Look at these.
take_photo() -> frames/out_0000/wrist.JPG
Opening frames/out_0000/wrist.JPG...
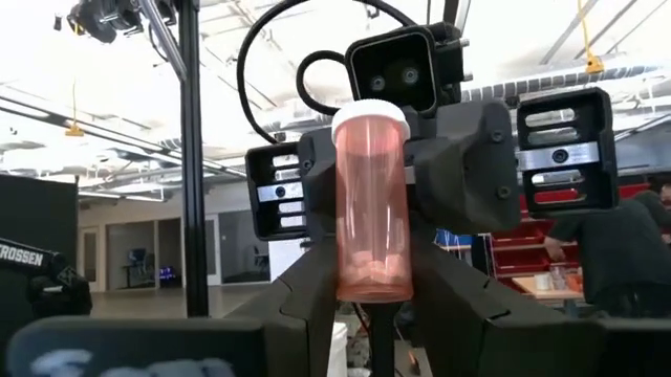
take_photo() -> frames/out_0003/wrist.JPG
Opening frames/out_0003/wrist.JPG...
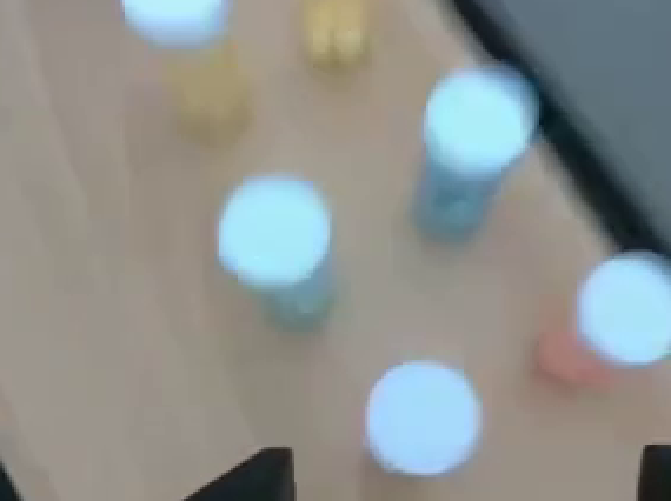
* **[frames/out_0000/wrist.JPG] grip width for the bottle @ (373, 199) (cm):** 2.2
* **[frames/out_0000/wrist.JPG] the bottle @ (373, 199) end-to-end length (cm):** 6.2
